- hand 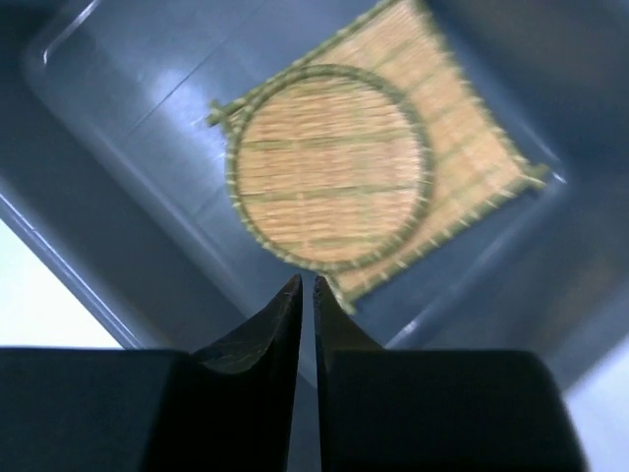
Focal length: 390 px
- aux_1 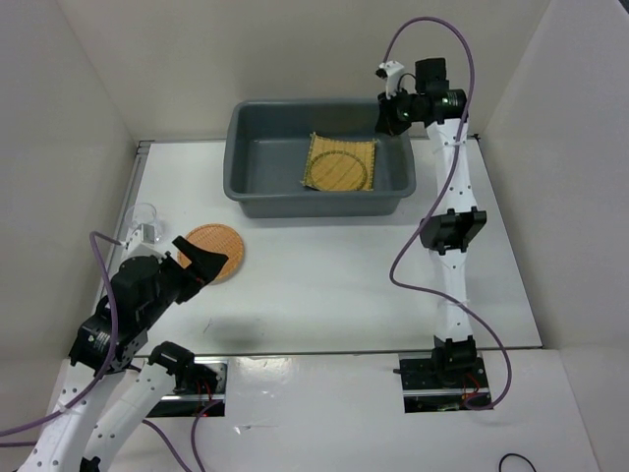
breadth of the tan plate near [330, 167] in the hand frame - 0.186 m
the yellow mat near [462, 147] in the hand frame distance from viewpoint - 0.356 m
